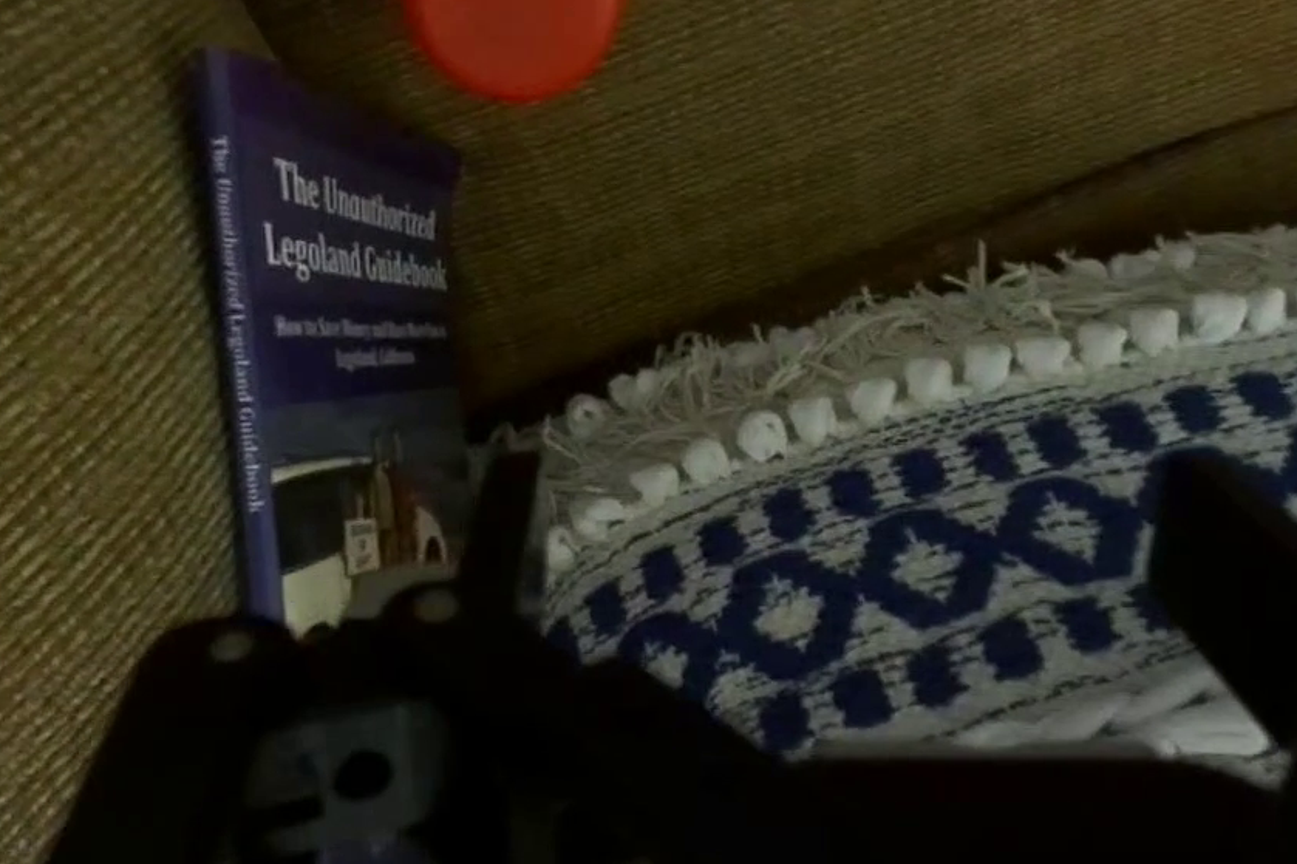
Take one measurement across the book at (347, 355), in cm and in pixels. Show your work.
Real size ≈ 13.6 cm
Opposite edges: (325, 101), (369, 592)
Size in pixels = √((369 − 325)² + (592 − 101)²) = 493 px
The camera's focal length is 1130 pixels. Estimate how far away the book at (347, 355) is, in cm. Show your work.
Distance from the camera = focal length × real size / size in pixels = 1130 × 13.6 / 493 = 31.2 cm
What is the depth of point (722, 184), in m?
0.41
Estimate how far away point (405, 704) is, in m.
0.11
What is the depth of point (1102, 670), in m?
0.29
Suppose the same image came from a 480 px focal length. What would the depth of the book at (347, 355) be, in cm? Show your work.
Distance from the camera = focal length × real size / size in pixels = 480 × 13.6 / 493 = 13.2 cm
